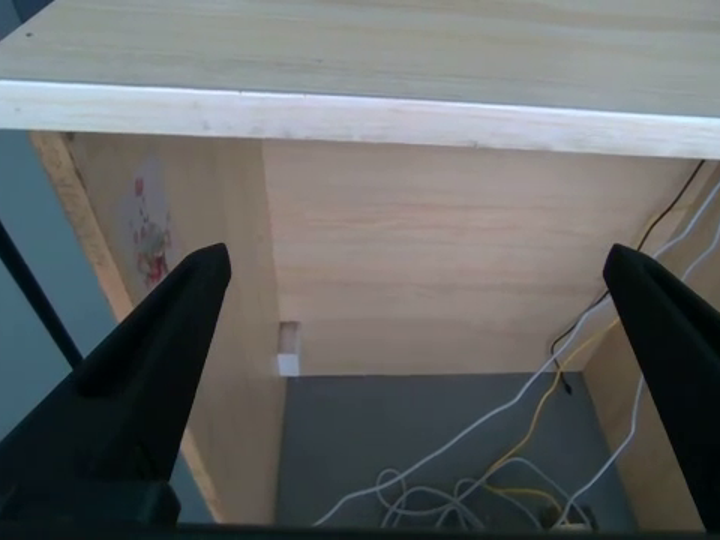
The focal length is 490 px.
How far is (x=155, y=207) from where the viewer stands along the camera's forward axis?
328mm

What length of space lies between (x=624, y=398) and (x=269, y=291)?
0.77m

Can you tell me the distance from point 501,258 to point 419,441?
43.8cm

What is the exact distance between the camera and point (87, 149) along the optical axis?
0.24m

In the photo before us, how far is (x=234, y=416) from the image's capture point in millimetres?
569

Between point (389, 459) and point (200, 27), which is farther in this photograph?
point (389, 459)

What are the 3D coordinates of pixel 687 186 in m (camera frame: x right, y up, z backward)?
(0.543, 0.137, -0.799)

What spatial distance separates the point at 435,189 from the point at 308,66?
0.61 meters

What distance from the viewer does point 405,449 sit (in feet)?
3.42

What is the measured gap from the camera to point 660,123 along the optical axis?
0.20 meters

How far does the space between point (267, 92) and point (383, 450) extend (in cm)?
96.7

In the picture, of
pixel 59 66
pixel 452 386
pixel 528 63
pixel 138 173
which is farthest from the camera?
pixel 452 386

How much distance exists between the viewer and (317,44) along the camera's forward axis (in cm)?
22.3

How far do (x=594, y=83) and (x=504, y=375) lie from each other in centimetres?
103.9

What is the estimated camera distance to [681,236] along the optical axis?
2.808 ft

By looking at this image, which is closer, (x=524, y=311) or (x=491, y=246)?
(x=491, y=246)

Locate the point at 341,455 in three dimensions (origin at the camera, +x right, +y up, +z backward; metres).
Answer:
(-0.040, -0.391, -1.027)

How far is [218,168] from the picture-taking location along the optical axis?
0.49m

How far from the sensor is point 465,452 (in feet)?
3.43

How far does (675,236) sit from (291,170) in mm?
688

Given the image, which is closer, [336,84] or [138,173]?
[336,84]

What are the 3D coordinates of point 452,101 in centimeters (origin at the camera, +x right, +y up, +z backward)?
(3.5, 6.4, -19.0)

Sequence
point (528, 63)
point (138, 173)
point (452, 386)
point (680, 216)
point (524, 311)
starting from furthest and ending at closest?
point (452, 386) > point (524, 311) > point (680, 216) > point (138, 173) > point (528, 63)
